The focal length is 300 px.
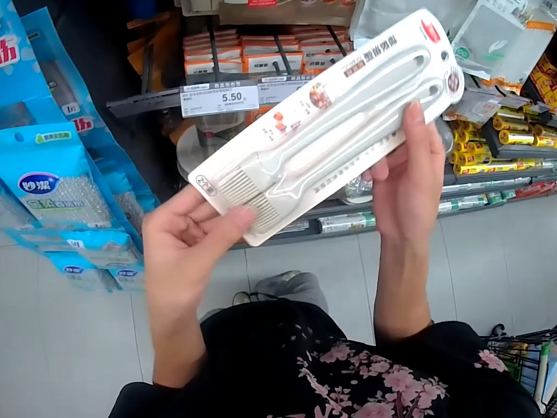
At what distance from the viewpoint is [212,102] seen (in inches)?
14.22

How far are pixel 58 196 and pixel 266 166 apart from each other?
0.19m

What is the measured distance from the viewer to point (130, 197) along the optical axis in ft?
1.08

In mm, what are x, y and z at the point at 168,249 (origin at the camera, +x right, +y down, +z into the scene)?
(-82, 30, 210)

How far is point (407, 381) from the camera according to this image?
0.21 meters

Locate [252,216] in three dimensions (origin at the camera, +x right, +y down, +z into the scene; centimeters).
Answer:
(-1.8, 0.5, 21.2)

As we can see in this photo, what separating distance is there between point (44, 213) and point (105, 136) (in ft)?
0.36

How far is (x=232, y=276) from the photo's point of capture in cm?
137.1

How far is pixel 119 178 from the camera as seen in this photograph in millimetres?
301

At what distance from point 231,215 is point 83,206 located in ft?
0.48

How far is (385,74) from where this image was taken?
201 millimetres

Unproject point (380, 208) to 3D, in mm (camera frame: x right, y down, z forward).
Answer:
(97, -1, 272)

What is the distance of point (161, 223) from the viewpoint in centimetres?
21.7

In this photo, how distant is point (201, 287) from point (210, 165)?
0.09m

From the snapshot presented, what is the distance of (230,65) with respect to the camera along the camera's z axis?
0.43 meters

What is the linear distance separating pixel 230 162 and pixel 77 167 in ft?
0.40

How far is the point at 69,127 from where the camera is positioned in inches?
6.37

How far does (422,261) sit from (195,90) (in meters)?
0.34
